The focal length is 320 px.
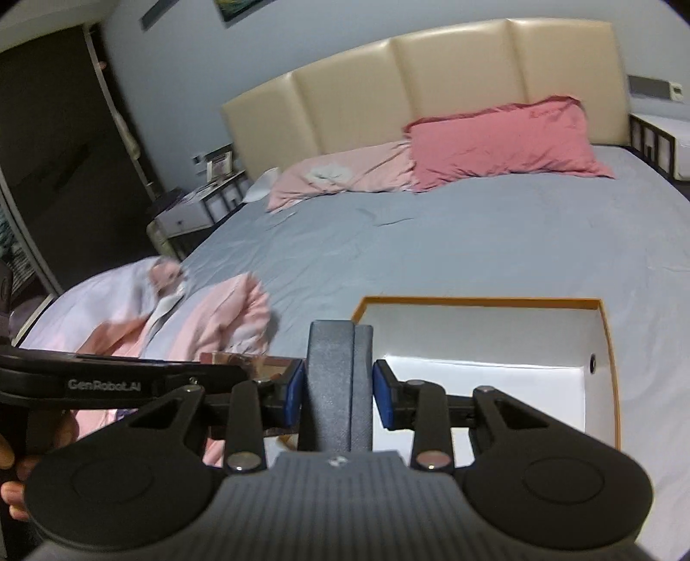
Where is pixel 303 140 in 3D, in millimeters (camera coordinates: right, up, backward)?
(-176, 700, -1398)

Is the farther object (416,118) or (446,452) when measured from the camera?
(416,118)

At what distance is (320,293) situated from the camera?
68.2cm

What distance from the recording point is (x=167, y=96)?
5.004ft

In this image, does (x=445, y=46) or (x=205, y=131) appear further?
(x=205, y=131)

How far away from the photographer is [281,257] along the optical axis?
0.892 metres

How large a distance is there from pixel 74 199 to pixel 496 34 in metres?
2.313

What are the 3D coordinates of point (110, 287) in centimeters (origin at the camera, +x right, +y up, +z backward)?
(-43.7, 0.5, -49.8)

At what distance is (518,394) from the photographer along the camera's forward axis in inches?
13.46

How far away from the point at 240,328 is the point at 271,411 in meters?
0.465

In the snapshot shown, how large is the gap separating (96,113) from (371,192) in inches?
77.08

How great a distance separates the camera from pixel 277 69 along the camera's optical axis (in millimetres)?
1268

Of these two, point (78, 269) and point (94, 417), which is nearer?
point (94, 417)

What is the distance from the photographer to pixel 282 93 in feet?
4.175

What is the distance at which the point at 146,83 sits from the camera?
58.56 inches

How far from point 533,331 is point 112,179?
228.7cm

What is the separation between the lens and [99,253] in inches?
62.16
